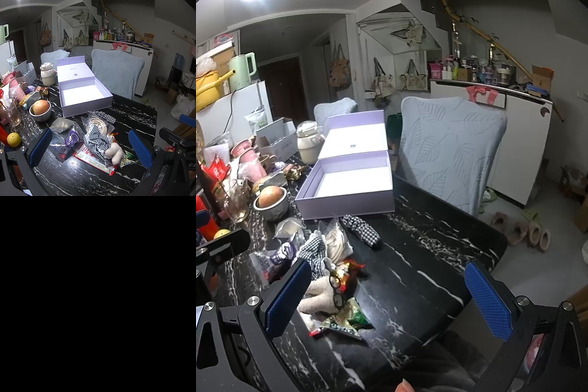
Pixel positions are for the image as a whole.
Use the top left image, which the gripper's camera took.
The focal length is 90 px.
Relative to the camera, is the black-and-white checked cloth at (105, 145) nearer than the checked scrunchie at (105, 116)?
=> yep
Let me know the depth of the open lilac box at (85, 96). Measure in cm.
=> 47.6 cm
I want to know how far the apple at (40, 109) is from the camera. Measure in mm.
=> 292 mm
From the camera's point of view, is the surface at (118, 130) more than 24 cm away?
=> yep
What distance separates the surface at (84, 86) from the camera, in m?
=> 0.558 m
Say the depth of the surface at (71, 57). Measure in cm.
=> 62.9 cm
